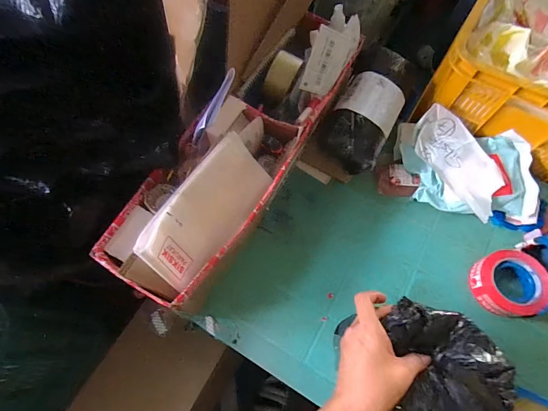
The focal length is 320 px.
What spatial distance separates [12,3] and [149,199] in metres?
0.396

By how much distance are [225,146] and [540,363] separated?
0.655m

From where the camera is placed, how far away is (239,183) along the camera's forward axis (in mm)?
519

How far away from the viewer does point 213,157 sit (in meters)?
0.479

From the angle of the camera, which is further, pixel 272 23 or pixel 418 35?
pixel 418 35

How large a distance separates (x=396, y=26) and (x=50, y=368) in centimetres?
158.9

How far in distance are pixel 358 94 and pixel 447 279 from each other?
391 millimetres

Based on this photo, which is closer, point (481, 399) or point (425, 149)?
point (481, 399)

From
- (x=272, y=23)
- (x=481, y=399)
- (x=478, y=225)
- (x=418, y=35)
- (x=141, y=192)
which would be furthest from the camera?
(x=418, y=35)

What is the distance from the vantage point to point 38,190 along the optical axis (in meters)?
0.442

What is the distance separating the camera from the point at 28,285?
0.425 m

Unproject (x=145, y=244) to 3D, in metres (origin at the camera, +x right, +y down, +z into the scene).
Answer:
(-0.168, 0.051, 0.410)

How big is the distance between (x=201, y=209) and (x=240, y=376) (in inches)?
33.05

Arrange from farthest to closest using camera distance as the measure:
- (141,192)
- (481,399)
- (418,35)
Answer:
(418,35) → (141,192) → (481,399)

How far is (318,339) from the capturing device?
0.559 meters

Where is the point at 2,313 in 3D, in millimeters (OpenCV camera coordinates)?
(-357, 141, 409)

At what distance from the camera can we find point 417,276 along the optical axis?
0.601 meters

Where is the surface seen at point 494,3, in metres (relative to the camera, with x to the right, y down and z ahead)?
(0.466, -0.426, 0.673)

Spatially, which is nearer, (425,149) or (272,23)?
(272,23)

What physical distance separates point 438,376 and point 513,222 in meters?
0.425

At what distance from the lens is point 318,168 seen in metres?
0.688

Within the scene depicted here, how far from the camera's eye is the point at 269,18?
0.553 m

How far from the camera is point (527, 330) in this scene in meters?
0.568
